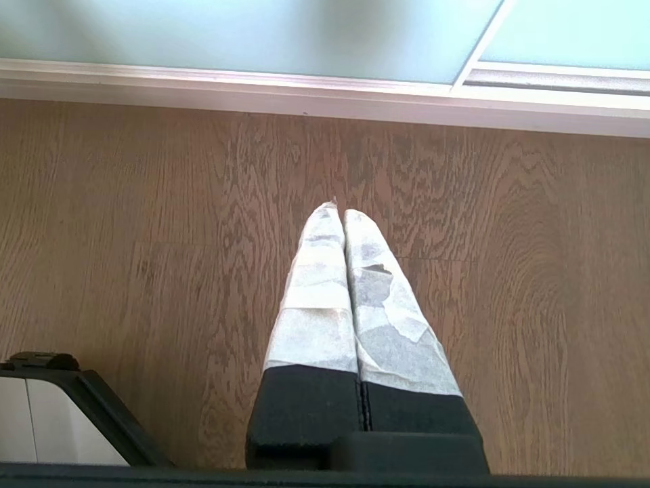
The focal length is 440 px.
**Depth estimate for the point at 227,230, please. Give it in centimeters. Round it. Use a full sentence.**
Relative to the camera, the point at 227,230 sits at a depth of 68 cm.

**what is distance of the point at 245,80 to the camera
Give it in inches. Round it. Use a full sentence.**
The distance from the camera to the point at 245,80 is 26 in.

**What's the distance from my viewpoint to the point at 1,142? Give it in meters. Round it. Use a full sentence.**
Looking through the camera, the point at 1,142 is about 0.68 m away.

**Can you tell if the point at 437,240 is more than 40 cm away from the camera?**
yes

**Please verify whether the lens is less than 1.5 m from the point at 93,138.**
yes

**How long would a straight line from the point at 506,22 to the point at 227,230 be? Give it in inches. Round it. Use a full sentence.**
Measured point to point, the point at 506,22 and the point at 227,230 are 19 in apart.

